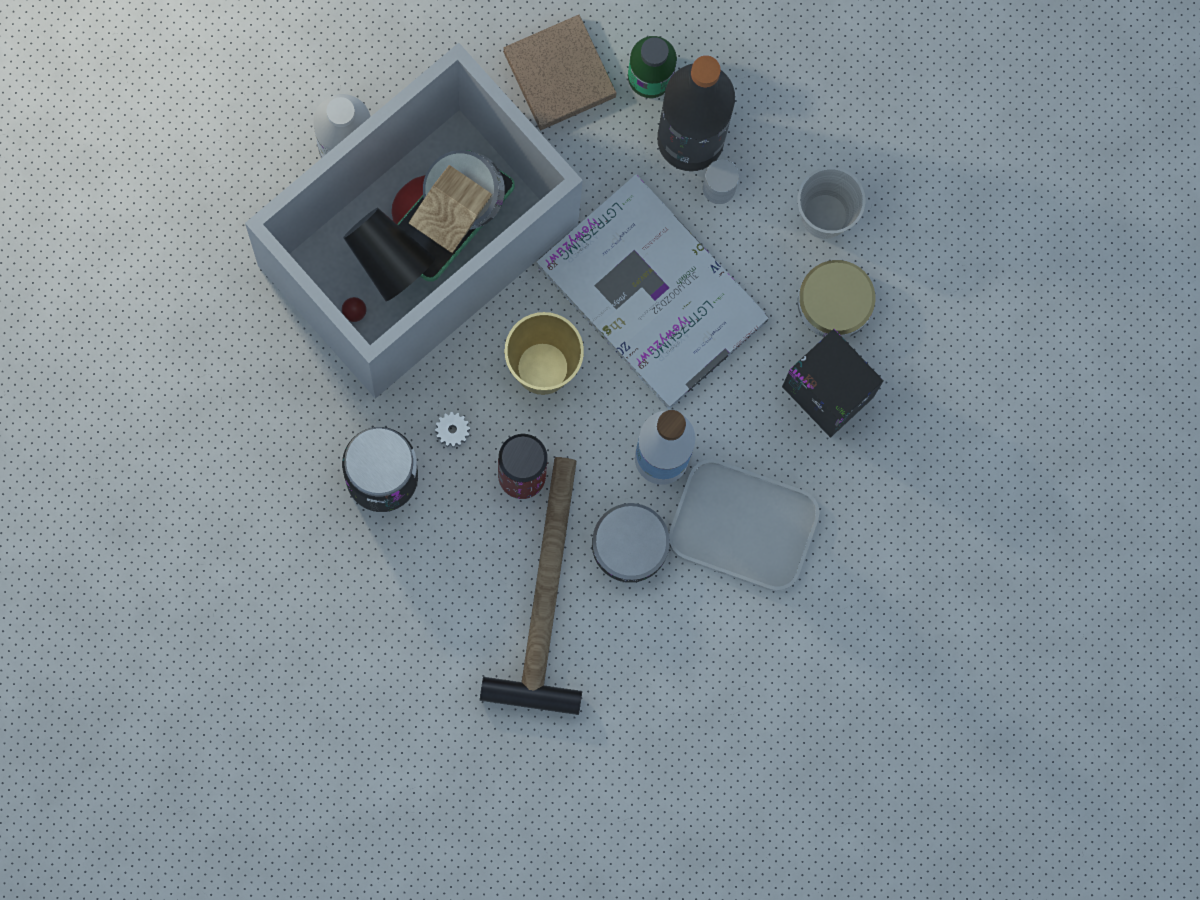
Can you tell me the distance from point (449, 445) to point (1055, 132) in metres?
0.77

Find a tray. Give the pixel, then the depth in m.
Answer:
[744,525], 4.075 m

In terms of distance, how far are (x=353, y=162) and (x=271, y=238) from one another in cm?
14.1

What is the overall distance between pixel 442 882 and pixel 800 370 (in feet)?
2.23

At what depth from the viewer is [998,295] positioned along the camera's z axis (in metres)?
4.13

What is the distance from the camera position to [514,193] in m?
4.13

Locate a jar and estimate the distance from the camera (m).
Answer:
[380,469], 3.957 m

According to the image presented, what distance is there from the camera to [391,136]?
157.36 inches

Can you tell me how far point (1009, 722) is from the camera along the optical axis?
4052 millimetres

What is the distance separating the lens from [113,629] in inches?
159.02

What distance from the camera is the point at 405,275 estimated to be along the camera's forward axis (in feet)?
12.90

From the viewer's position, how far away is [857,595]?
4.07m

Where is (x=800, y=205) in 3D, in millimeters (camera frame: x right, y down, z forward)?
(221, -269, 4054)

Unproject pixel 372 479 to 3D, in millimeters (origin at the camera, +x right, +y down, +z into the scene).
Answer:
(-245, 32, 3955)

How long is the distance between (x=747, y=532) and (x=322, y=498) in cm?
47.2

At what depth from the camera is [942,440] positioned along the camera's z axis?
4.10m
